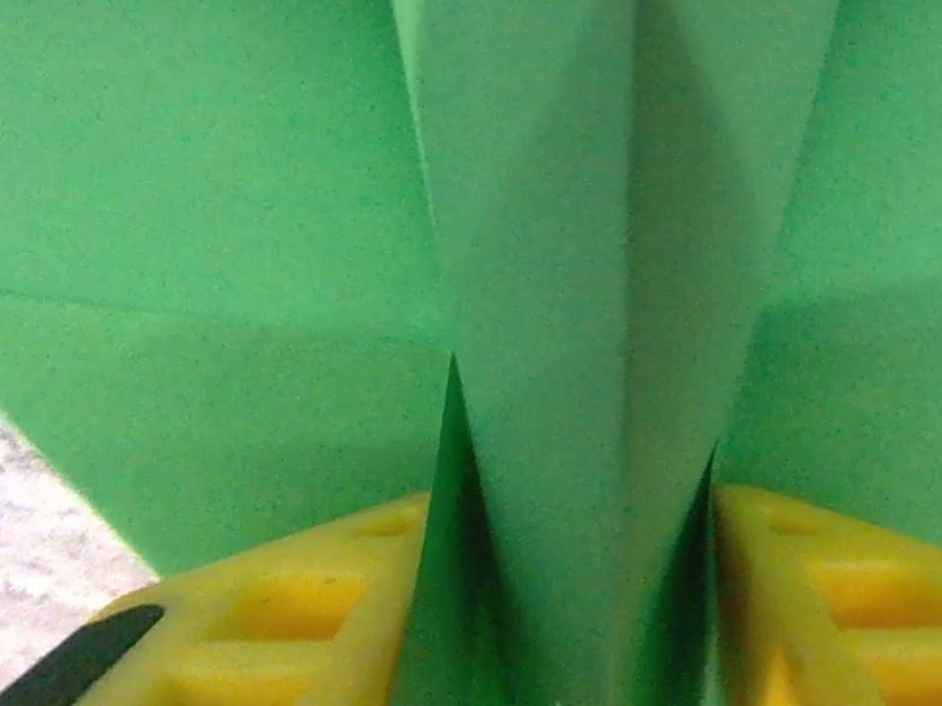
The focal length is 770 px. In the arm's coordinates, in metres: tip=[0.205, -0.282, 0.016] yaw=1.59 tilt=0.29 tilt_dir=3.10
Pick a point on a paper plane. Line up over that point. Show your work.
Paper plane: at (176, 67)
Going straight down, the gripper lands at: (584, 529)
Offset right in the picture ≈ -0.042 m
Offset up in the picture ≈ 0.055 m
Picture right, in the arm's axes = (cos(yaw), sin(yaw)) = (cos(1.59), sin(1.59)) = (-0.019, 1.000)
Picture up, in the arm's axes = (-sin(yaw), cos(yaw)) = (-1.000, -0.019)
Move = offset right × picture right + offset up × picture up = -0.042 × (-0.019, 1.000) + 0.055 × (-1.000, -0.019) = (-0.054, -0.043) m
Goal = tip + move = (0.205, -0.282) + (-0.054, -0.043) = (0.151, -0.325) m
Distance to move = √((-0.054)² + (-0.043)²) = 0.069 m
Lined up before the move (within 0.02 m)? 0.069 ≥ 0.02, so no
